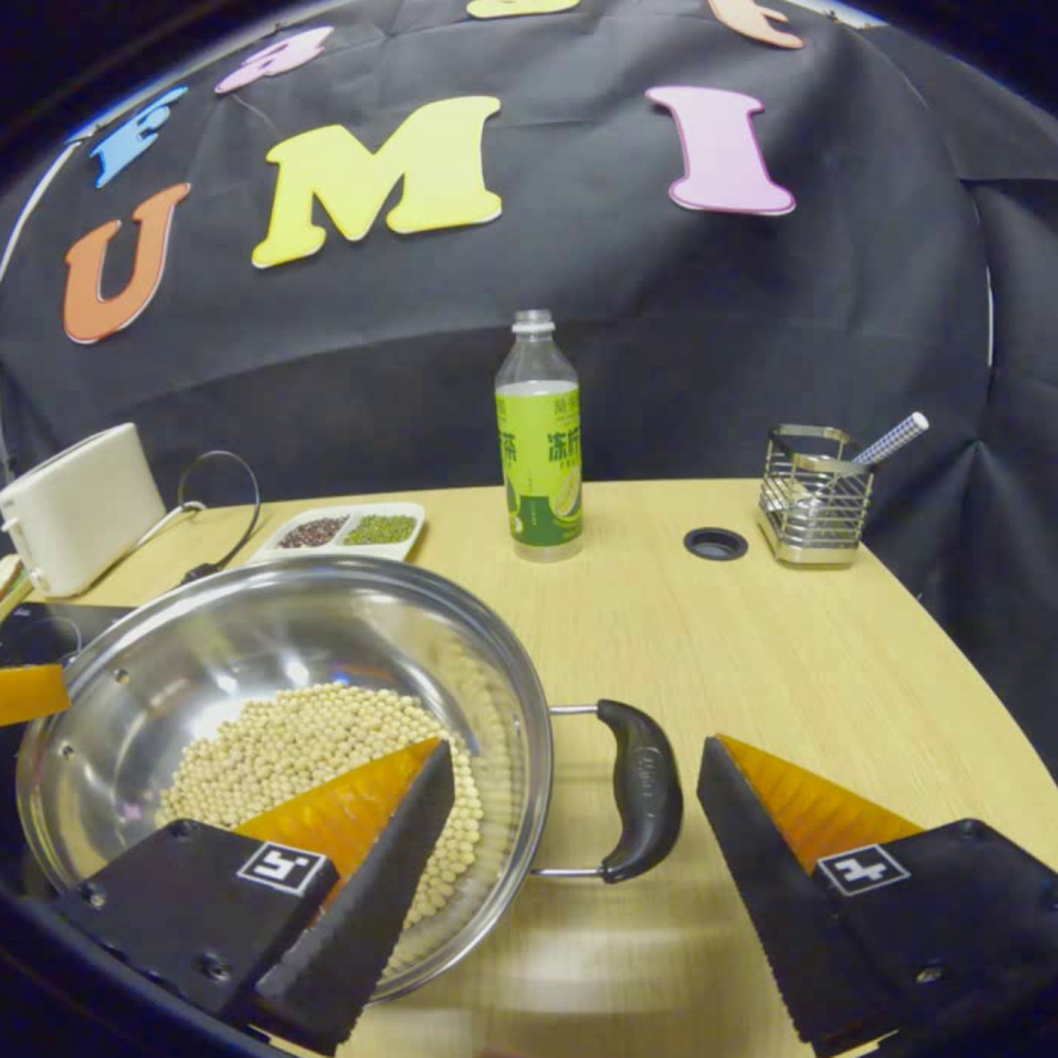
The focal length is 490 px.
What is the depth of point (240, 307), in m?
0.477
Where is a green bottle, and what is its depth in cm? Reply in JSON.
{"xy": [539, 394], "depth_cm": 32.7}
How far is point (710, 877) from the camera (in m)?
0.163
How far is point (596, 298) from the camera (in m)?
0.528
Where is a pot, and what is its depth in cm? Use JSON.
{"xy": [274, 628], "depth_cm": 25.2}
